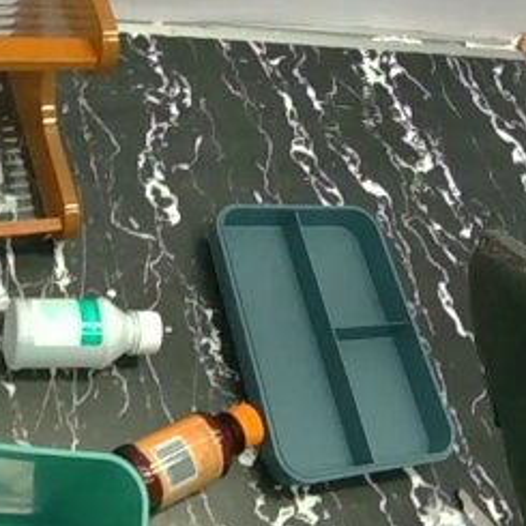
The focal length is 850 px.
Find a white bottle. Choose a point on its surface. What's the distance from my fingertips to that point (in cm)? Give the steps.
Where the fingertips would meet: pixel (214, 248), depth ≈ 14.9 cm
White bottle: pixel (37, 333), depth ≈ 52.4 cm
Forward = object depth − fingertip depth = 52.4 − 14.9 = 37.5 cm
Right of the fingertips ≈ -11.5 cm
Down from the fingertips ≈ 10.1 cm
Straight-line distance = √(forward² + right² + down²) = √(37.5² + (-11.5)² + 10.1²) = 40.5 cm
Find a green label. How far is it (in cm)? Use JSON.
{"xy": [91, 312], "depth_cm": 54.4}
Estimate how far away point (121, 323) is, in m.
0.552
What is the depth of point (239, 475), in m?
0.569
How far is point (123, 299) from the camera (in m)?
0.611
